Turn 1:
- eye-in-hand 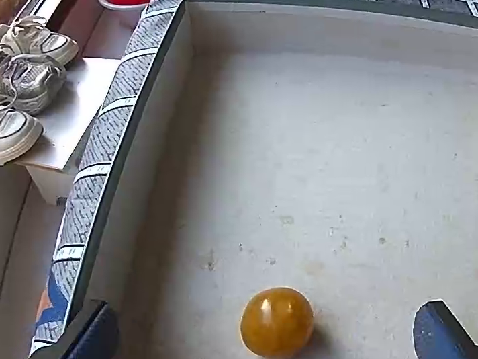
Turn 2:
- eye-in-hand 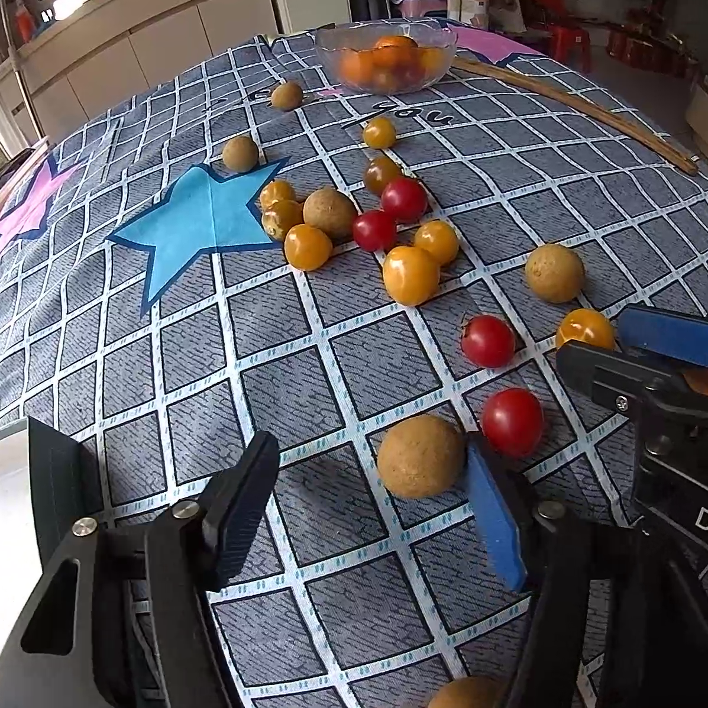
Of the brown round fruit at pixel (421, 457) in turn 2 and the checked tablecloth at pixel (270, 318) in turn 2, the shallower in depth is the brown round fruit.
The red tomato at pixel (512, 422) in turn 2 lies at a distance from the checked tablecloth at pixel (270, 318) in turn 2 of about 107 mm.
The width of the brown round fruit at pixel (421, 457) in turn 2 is 27 mm.
